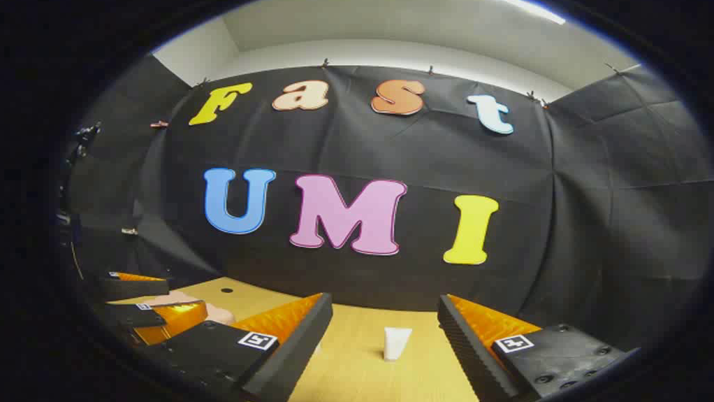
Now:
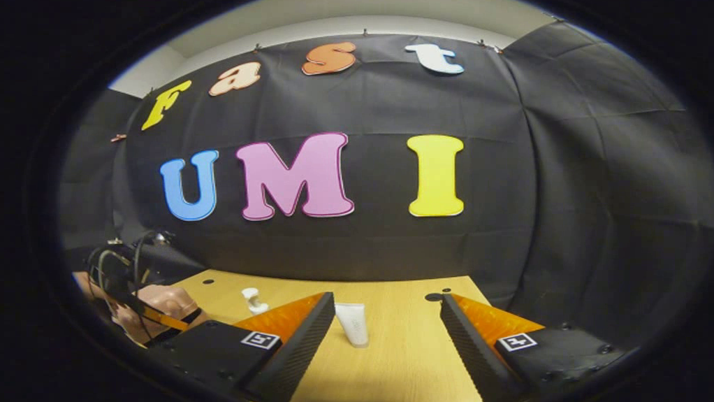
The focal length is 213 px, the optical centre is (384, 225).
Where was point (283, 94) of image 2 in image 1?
[350, 128]
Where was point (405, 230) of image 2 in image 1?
[433, 272]
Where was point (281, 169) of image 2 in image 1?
[340, 206]
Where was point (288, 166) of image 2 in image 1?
[347, 205]
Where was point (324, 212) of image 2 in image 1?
[371, 250]
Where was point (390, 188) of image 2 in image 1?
[431, 236]
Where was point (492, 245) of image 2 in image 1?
[500, 291]
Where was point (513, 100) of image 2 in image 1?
[547, 164]
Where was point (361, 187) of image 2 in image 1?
[408, 232]
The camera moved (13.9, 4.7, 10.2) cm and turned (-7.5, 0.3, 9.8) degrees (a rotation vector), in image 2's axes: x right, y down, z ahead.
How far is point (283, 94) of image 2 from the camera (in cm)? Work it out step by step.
In image 1: (350, 128)
Lens distortion: too large to triangulate
Depth by eye ≈ 50.4 cm
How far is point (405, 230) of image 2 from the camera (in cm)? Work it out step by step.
In image 1: (433, 272)
Lens distortion: too large to triangulate
Depth by eye ≈ 64.6 cm
